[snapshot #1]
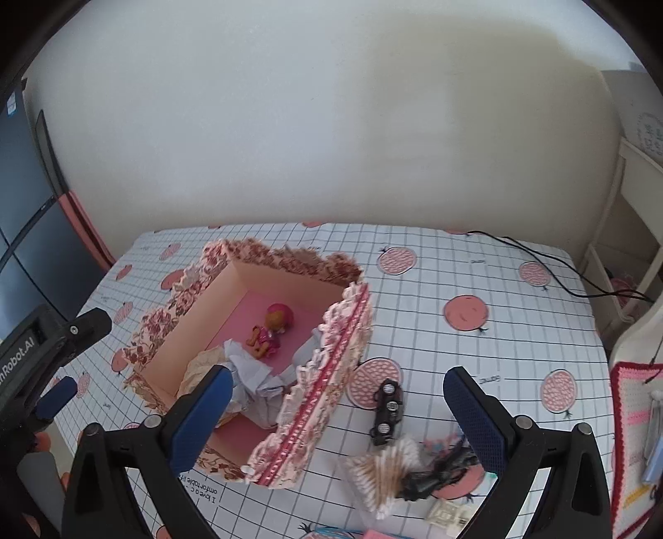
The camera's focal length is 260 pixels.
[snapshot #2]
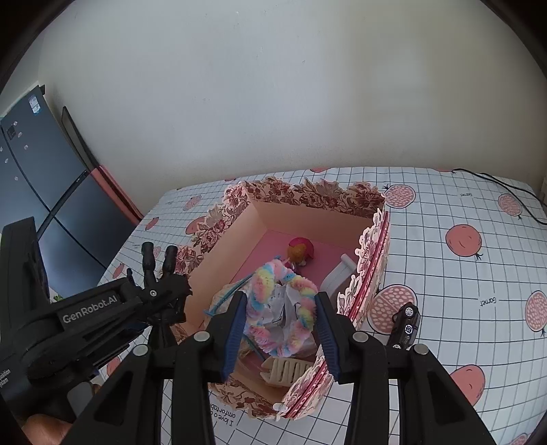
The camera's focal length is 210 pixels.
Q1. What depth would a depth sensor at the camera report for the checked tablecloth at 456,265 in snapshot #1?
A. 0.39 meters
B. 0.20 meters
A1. A

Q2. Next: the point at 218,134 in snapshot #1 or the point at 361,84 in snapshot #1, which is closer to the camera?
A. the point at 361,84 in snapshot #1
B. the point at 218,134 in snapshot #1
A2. A

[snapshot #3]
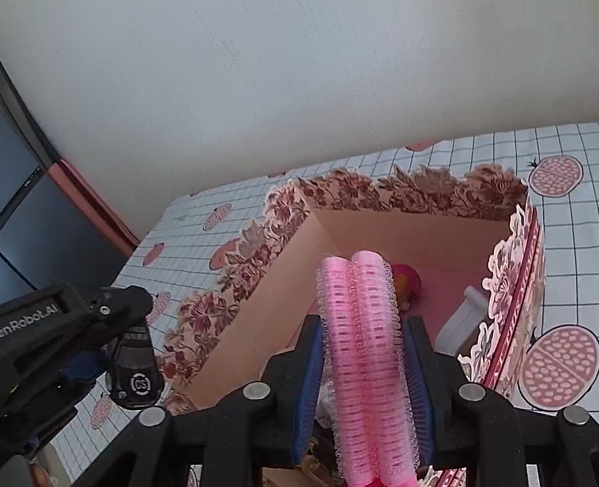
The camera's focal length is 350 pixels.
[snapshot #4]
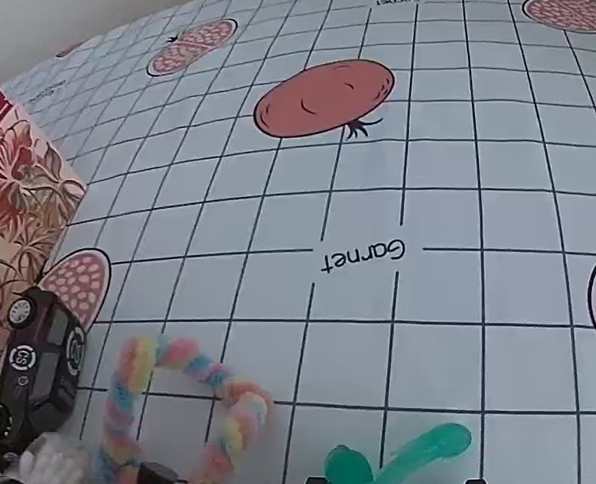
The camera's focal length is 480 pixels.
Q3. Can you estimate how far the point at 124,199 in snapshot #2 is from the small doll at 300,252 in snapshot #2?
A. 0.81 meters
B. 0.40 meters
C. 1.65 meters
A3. C

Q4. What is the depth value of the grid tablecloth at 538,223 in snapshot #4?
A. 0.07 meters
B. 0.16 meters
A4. B

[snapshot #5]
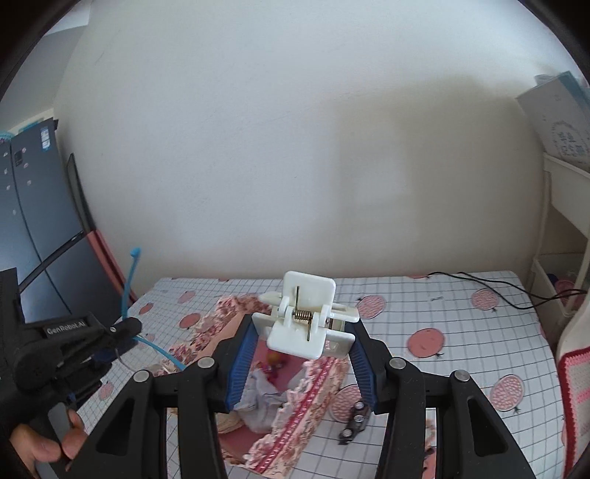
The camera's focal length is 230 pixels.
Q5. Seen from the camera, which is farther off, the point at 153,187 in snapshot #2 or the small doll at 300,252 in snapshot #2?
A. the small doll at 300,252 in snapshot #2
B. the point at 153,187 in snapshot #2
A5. B

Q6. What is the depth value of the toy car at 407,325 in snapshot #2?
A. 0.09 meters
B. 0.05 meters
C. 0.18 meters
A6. C

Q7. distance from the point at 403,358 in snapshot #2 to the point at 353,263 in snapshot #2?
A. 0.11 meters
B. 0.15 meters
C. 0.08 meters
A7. B

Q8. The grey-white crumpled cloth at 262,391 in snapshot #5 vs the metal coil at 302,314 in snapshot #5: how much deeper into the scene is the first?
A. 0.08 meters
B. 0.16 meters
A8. B

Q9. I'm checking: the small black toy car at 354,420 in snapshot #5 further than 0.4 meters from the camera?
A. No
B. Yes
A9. A

